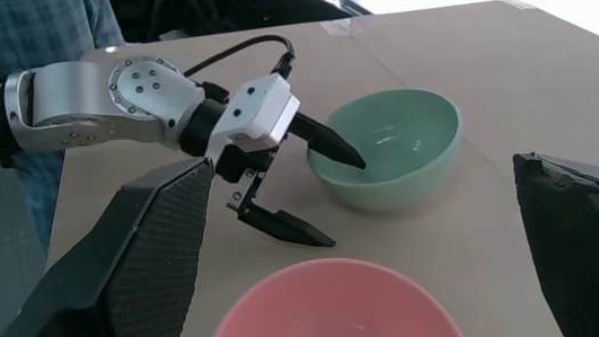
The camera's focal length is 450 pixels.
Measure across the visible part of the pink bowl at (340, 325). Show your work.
Physical size ≈ 12.7 cm
Endpoints: (220, 325), (455, 325)
Size in the image = 455 - 220 = 235 px
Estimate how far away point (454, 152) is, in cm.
35.0
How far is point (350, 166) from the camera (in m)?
0.39
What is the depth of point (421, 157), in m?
0.41
